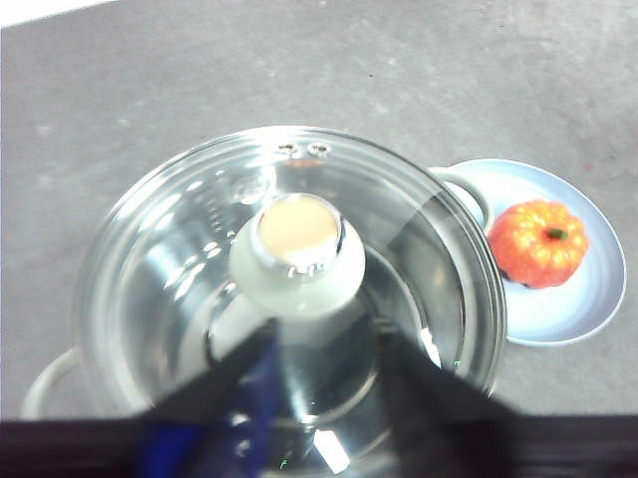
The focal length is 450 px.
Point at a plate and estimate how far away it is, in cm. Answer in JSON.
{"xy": [563, 314], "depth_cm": 41.2}
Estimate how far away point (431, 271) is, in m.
0.314
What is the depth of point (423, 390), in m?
0.087
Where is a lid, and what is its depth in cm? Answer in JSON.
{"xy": [184, 258], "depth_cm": 31.4}
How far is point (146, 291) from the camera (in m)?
0.284
